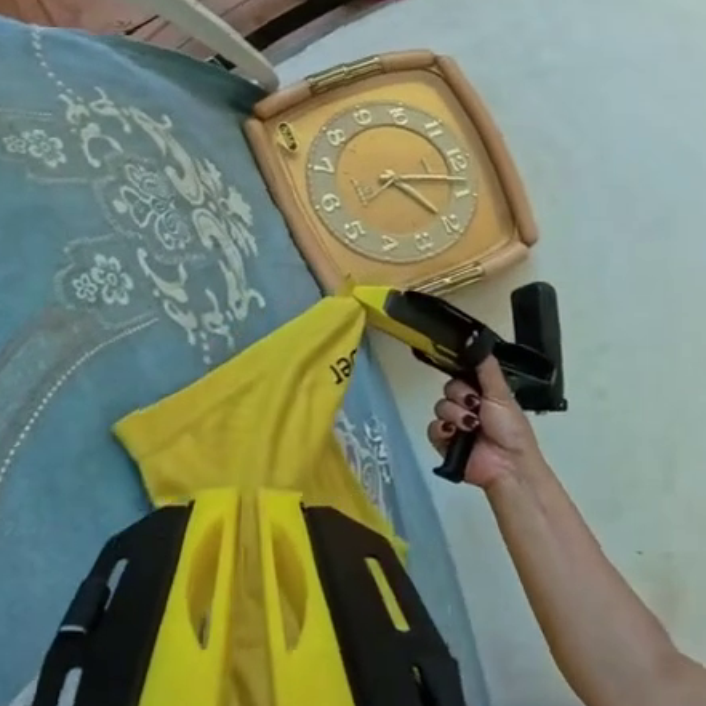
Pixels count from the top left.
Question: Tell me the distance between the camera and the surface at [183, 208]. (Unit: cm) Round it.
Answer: 40 cm.

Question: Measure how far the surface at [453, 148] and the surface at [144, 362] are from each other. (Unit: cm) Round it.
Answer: 64 cm.

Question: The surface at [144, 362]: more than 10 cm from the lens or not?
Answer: Yes.

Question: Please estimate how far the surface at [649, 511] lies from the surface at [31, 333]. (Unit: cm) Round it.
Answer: 103 cm.

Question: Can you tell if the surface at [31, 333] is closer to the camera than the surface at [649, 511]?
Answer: Yes.

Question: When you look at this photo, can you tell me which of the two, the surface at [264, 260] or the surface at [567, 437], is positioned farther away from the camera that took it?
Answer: The surface at [567, 437].

